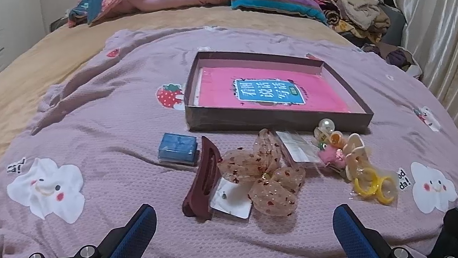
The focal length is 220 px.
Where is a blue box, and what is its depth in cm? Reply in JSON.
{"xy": [177, 148], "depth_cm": 24.0}
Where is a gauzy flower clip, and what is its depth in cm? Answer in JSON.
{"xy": [277, 185], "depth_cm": 21.3}
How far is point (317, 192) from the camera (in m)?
0.24
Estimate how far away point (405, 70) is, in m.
1.24
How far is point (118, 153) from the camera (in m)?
0.25
